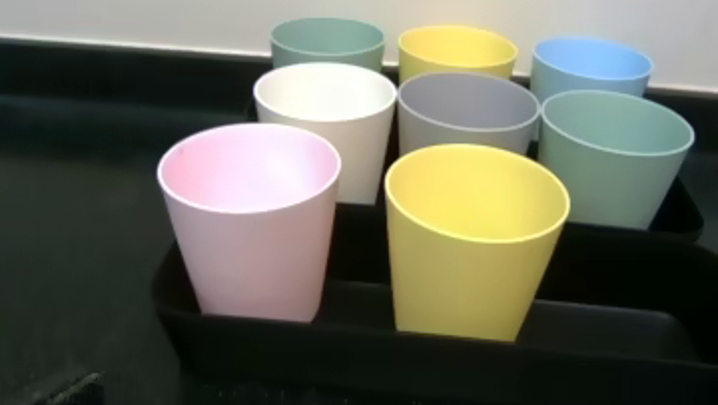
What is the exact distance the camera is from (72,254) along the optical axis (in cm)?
36.2

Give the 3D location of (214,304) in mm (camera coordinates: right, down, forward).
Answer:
(-62, 44, 278)

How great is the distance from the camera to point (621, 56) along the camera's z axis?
0.414 m

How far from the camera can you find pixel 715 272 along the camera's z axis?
11.62 inches

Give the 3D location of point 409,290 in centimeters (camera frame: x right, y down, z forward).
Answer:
(2.1, 3.6, 26.0)

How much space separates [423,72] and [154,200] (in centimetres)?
18.4

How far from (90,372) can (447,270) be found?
16.9cm

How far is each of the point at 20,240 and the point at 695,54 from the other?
0.454 m

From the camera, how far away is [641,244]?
306mm

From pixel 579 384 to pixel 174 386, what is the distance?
17.4cm

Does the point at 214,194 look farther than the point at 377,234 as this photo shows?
No

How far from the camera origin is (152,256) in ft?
1.193

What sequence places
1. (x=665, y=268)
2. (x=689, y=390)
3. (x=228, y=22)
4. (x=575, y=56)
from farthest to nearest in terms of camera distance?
(x=228, y=22)
(x=575, y=56)
(x=665, y=268)
(x=689, y=390)

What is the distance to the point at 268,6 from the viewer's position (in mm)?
466

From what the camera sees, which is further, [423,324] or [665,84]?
[665,84]

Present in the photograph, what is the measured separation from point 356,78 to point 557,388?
7.82 inches

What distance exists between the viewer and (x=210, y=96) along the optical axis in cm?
49.6

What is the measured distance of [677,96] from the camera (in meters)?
0.450

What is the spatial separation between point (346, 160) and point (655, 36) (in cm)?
25.7

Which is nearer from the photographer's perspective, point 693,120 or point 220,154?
point 220,154

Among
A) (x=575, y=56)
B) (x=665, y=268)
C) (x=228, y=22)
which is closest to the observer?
(x=665, y=268)

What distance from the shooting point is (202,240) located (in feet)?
0.839

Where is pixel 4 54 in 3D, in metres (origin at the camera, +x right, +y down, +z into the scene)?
(-0.266, -0.111, 0.496)
